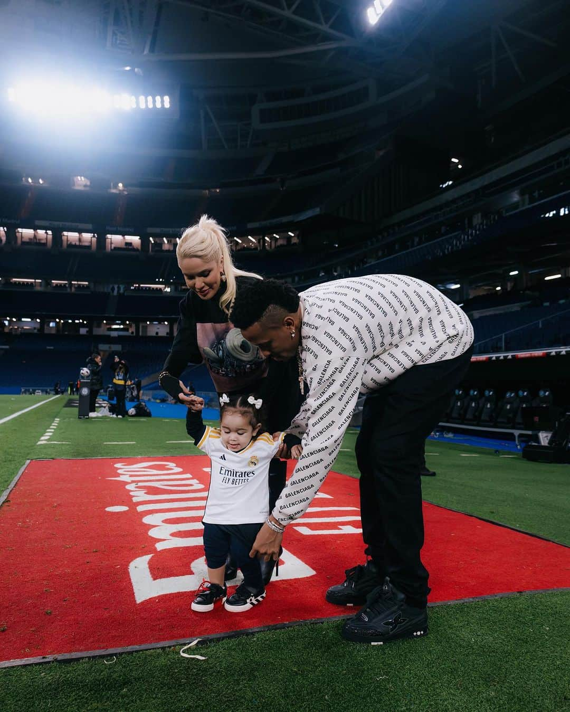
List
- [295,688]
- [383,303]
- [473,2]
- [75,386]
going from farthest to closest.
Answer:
1. [75,386]
2. [473,2]
3. [383,303]
4. [295,688]

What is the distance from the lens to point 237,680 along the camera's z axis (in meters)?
1.60

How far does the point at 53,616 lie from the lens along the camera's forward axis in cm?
209

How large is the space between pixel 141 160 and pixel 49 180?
8932 mm

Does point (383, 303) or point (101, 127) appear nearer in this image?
point (383, 303)

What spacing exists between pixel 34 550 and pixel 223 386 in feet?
5.51

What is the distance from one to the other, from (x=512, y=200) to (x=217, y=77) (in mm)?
22442

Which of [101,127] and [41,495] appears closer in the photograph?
[41,495]

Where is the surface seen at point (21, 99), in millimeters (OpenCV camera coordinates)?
(-20247, -19740, 36250)

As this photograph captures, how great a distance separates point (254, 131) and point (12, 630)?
40150 millimetres

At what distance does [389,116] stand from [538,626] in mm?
37666

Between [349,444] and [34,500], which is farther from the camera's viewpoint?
[349,444]

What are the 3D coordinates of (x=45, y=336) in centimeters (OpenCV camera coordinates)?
(-2292, -182, 4500)

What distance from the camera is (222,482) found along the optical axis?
2475mm

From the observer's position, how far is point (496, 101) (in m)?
28.6

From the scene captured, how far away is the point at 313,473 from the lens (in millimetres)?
1792

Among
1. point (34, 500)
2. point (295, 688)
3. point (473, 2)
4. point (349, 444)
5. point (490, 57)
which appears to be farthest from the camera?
point (490, 57)

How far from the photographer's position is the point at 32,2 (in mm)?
24688

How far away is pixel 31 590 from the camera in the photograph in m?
2.37

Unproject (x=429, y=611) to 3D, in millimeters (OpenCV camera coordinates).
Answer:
(678, 1203, 2213)

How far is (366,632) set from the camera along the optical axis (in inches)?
75.7

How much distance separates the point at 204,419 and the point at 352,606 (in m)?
14.4

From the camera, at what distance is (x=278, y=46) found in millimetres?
28328
